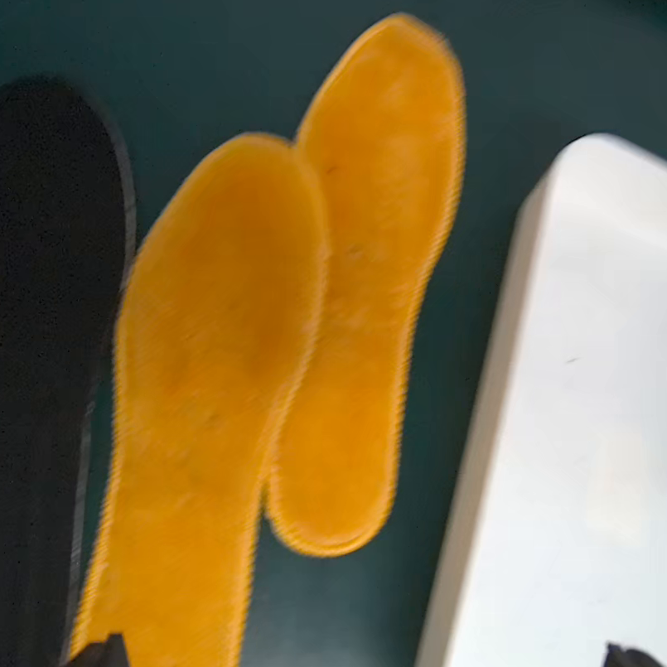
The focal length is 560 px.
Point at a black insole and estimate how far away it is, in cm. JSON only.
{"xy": [13, 254], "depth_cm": 21.9}
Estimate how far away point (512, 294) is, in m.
0.269
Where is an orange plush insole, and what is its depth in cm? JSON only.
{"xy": [384, 120], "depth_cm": 26.8}
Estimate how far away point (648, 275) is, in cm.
30.2
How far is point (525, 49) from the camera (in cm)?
30.3
